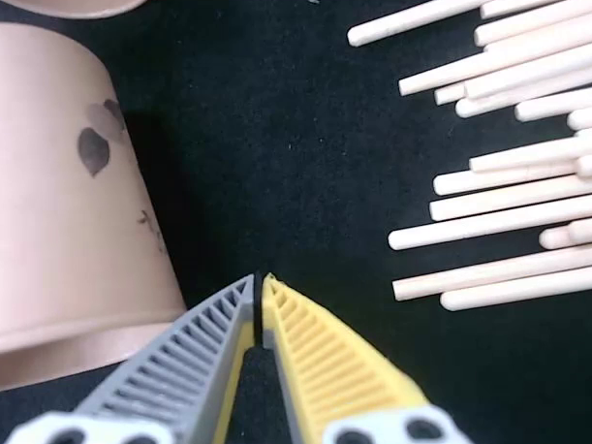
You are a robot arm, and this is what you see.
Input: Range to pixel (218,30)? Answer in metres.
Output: About 0.149 metres
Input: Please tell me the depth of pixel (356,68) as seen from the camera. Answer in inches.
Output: About 5.5 inches
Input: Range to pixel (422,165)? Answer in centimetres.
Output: About 13.2 centimetres
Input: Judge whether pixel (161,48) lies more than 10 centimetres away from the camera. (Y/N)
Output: Y
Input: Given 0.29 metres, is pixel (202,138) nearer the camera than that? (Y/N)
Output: Y
